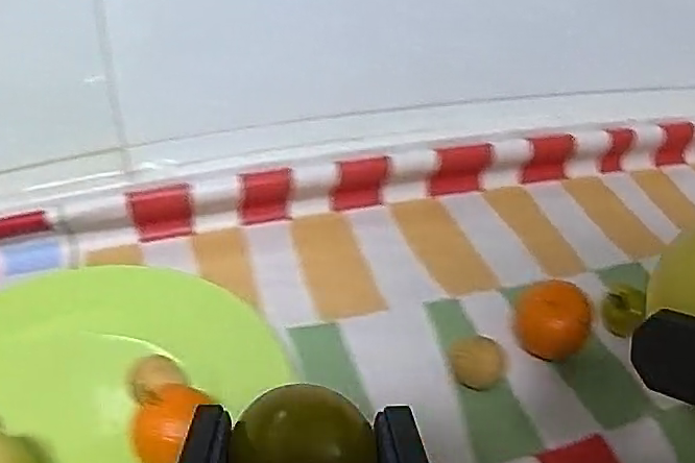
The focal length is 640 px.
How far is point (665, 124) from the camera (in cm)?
46.6
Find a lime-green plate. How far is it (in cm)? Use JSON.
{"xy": [45, 355], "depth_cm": 33.2}
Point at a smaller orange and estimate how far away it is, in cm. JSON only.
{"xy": [555, 312], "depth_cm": 30.4}
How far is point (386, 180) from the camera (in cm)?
44.2
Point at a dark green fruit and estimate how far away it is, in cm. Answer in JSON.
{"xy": [300, 454], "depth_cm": 10.9}
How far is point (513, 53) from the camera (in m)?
0.429
